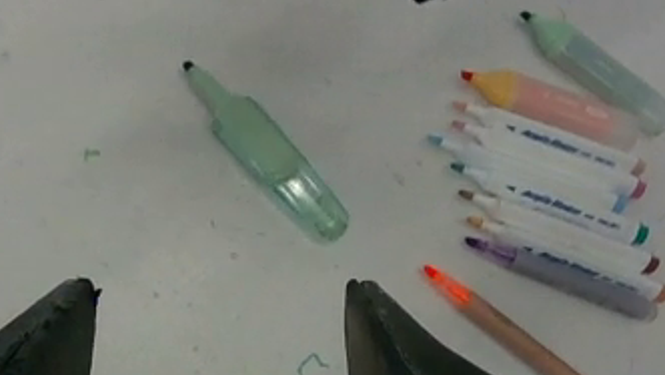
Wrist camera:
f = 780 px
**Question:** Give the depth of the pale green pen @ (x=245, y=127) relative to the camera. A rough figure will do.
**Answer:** roughly 391mm

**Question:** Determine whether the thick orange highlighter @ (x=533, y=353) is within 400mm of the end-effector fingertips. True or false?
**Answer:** true

